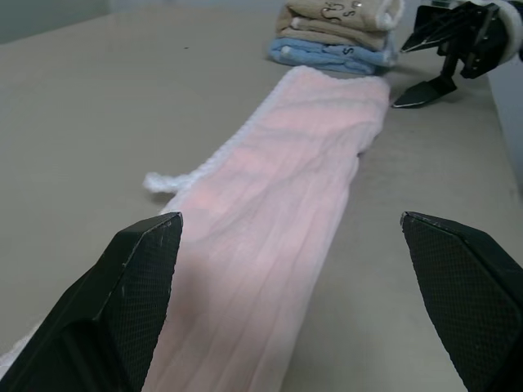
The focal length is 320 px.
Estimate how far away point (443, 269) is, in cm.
8.0
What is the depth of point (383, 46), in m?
0.421
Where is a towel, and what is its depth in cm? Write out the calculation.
Position in the image: (288, 51)
Edge pixels: (271, 57), (396, 56)
Apparent span = sqrt((396 - 271)^2 + (57 - 56)^2) = 125 px
Actual span ≈ 17.1 cm
Depth = focal length * actual span / apparent span = 320 * 17.1 / 125 = 43.8 cm
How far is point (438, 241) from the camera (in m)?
0.082
